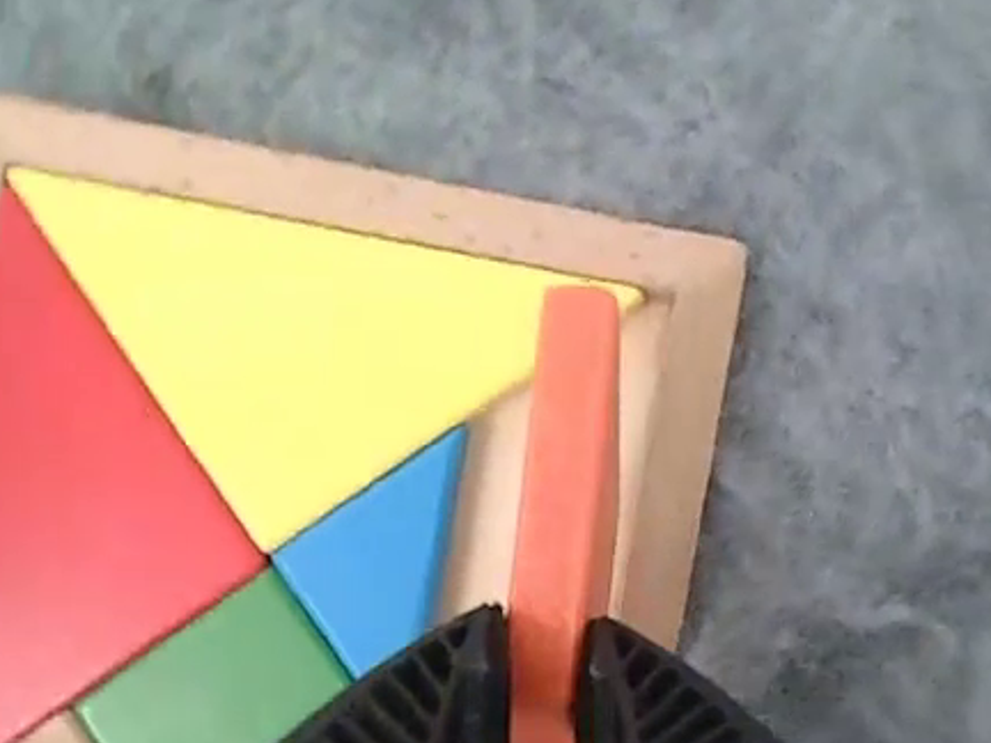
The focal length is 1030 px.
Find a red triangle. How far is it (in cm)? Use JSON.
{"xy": [28, 528], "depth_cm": 15.1}
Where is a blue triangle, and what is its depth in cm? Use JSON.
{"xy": [388, 551], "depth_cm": 15.4}
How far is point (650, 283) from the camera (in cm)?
15.7
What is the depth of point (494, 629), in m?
0.12
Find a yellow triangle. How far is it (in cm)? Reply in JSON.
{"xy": [315, 333], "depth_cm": 15.4}
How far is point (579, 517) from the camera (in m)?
0.13
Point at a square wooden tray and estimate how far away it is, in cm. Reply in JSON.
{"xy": [705, 390], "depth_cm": 15.7}
